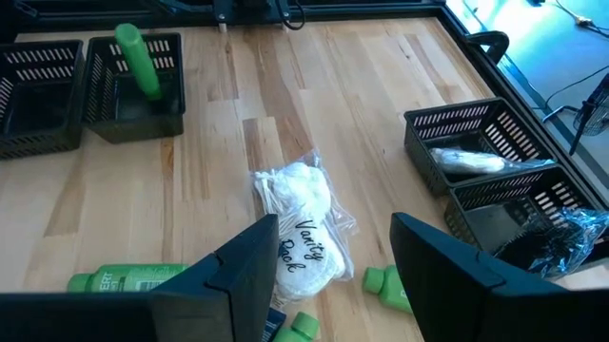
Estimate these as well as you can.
(1) Quick one: the surface at (188, 65) or the surface at (284, 280), which is farther out from the camera?
(1) the surface at (188, 65)
(2) the surface at (284, 280)
Solution: 1
(2) how far is the surface at (501, 242) from the surface at (188, 65) in real life
(1) 48.4 centimeters
(2) 29.2 centimeters
Solution: 1
(3) Does the surface at (501, 242) lie beyond 60 centimeters of the camera?
(1) No
(2) Yes
Solution: 1
(4) Report the depth value at the surface at (58, 289).
(1) 44.6 centimeters
(2) 28.3 centimeters
Solution: 2
(5) From the camera, how far is the surface at (299, 176)?
(1) 34.7 centimeters
(2) 56.3 centimeters
Solution: 1
(6) How far is the surface at (299, 176) away from the surface at (204, 186)?
(1) 1.6 centimeters
(2) 5.9 centimeters
(3) 3.1 centimeters
(4) 11.1 centimeters
Solution: 4
(7) Are the camera and the surface at (569, 200) separated by more than 60 centimeters?
(1) Yes
(2) No
Solution: 2
